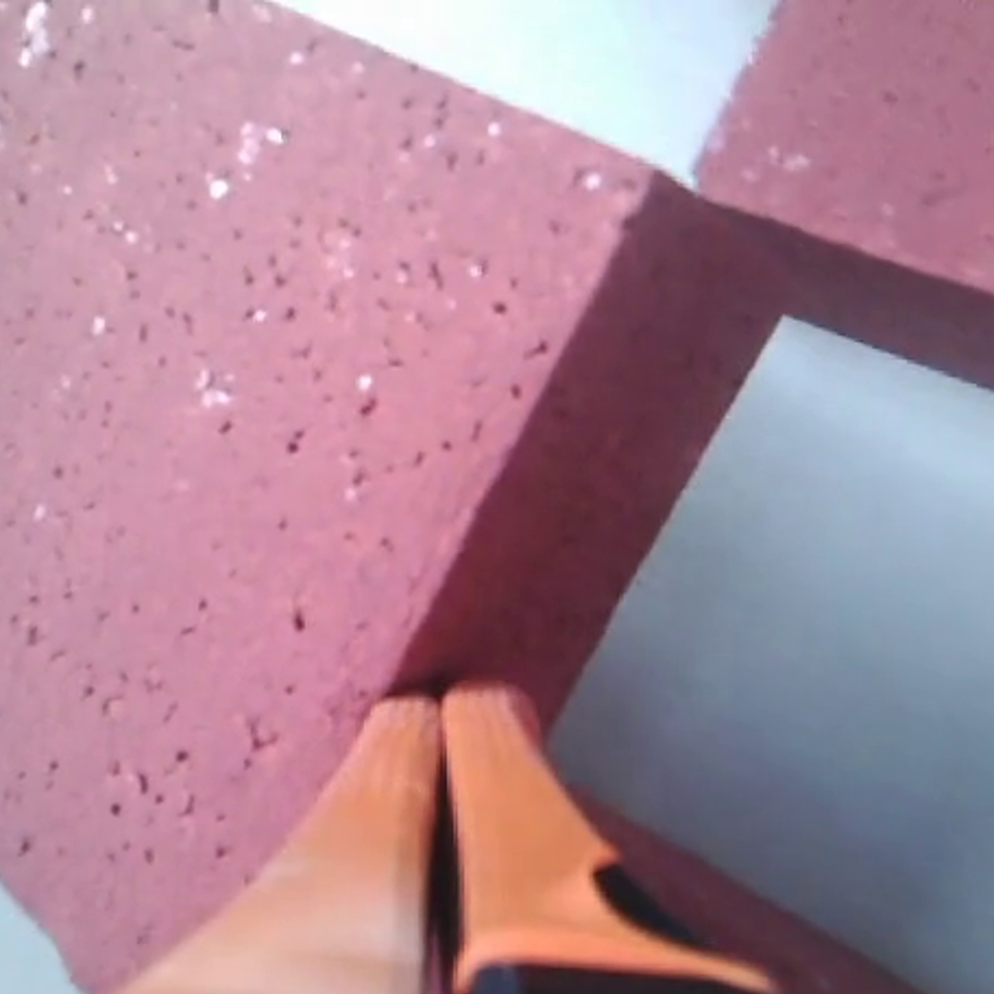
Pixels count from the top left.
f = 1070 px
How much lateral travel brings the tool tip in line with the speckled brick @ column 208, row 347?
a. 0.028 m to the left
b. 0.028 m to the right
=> a
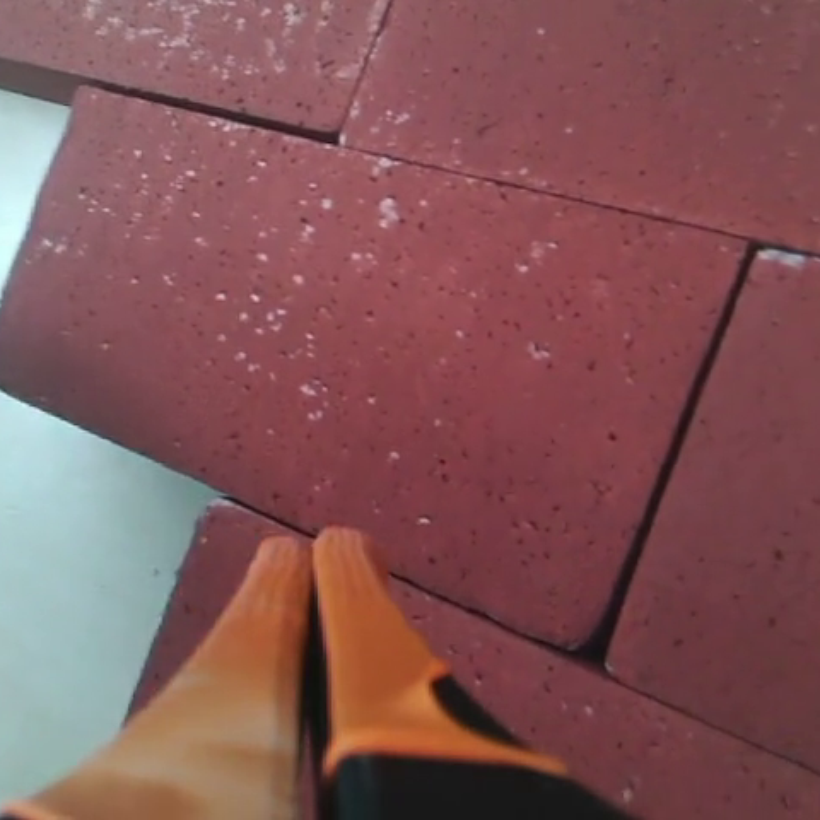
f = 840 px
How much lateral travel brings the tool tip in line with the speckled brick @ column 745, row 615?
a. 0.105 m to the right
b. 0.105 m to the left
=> a
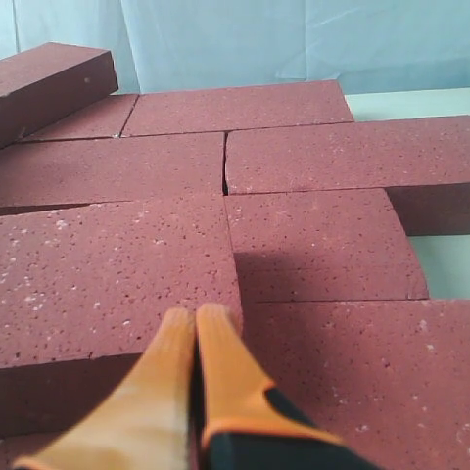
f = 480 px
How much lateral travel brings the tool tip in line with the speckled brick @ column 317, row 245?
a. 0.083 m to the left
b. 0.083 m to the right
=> b
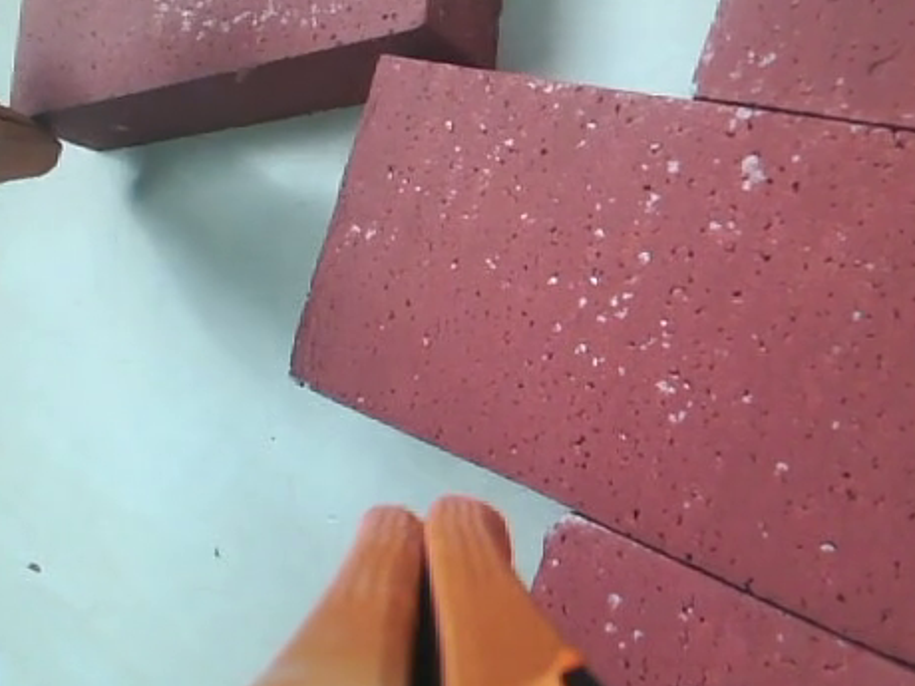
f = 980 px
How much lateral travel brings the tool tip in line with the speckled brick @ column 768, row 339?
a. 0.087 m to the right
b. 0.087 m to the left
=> a
